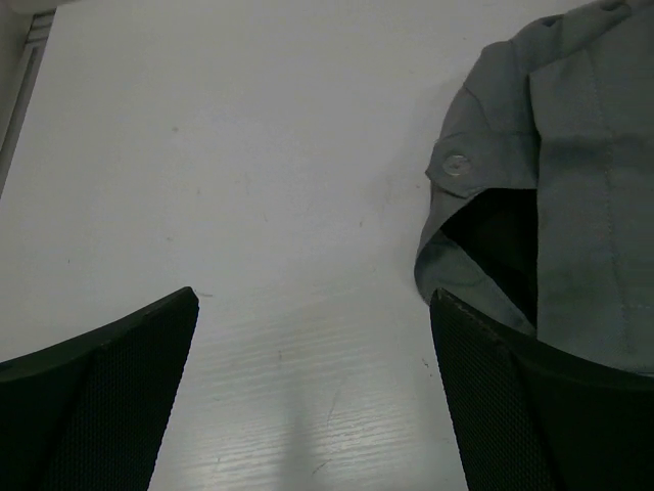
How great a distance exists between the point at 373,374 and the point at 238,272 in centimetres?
11.2

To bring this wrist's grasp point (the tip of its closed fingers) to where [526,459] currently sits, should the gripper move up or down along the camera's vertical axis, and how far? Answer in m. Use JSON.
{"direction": "down", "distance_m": 0.024}

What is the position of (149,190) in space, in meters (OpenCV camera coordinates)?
(-0.143, -0.047, 0.322)

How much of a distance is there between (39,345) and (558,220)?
0.34 meters

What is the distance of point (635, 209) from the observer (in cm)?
22.7

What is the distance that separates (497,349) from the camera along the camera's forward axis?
89mm

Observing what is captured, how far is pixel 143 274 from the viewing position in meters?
0.28

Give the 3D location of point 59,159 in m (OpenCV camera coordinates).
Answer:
(-0.241, -0.081, 0.358)

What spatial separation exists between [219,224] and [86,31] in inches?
13.83

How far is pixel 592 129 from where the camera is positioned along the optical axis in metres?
0.24

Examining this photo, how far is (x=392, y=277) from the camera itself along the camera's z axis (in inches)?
10.05

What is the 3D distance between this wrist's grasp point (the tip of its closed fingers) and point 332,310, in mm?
103

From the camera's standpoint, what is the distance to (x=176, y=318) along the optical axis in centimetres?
12.8

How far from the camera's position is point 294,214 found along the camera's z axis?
291 millimetres

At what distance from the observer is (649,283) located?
8.10 inches

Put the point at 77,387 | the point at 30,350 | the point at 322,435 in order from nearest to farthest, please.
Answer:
the point at 77,387 < the point at 322,435 < the point at 30,350

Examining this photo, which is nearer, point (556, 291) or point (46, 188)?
point (556, 291)

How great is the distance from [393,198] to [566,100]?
124 mm

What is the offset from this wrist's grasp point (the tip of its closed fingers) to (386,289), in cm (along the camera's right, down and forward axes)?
(4.3, 0.9, 10.2)

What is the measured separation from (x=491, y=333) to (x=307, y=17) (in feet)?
1.36

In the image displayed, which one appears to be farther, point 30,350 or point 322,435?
point 30,350

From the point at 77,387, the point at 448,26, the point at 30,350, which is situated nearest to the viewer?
the point at 77,387

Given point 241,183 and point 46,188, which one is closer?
point 241,183

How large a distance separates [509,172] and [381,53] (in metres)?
0.20

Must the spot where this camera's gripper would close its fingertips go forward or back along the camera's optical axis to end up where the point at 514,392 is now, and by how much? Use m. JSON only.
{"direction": "back", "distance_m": 0.069}

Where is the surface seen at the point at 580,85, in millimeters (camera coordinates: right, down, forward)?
(162, -104, 253)

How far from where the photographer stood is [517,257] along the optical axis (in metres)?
0.24
